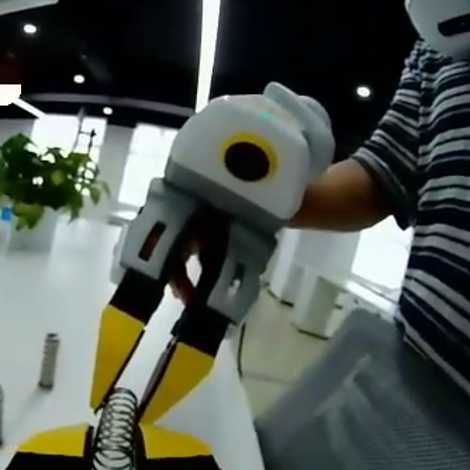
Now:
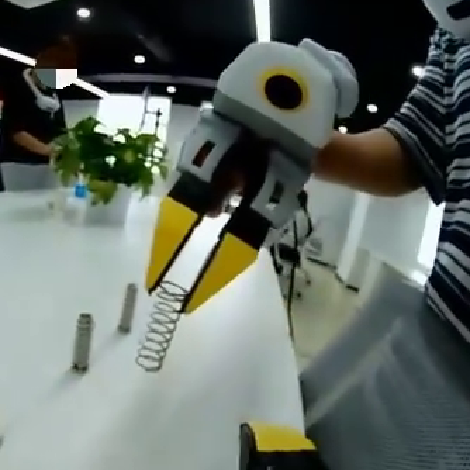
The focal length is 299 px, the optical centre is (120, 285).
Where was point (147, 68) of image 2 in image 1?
[85, 88]
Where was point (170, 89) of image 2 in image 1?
[107, 110]
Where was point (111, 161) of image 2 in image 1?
[39, 182]
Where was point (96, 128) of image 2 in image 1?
[26, 146]
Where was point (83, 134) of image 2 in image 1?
[12, 152]
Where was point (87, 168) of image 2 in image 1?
[14, 189]
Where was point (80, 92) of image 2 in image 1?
[18, 111]
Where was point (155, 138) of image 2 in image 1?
[87, 158]
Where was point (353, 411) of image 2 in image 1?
[322, 459]
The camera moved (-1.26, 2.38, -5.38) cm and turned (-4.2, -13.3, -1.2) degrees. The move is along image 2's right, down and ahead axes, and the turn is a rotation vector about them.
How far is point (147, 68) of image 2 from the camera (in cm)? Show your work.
Same point in image 1: (85, 88)
Lens distortion: too large to triangulate
Depth by eye ≈ 398.5 cm
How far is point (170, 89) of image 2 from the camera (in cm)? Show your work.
Same point in image 1: (107, 110)
Lens distortion: too large to triangulate
Depth by eye ≈ 444.4 cm
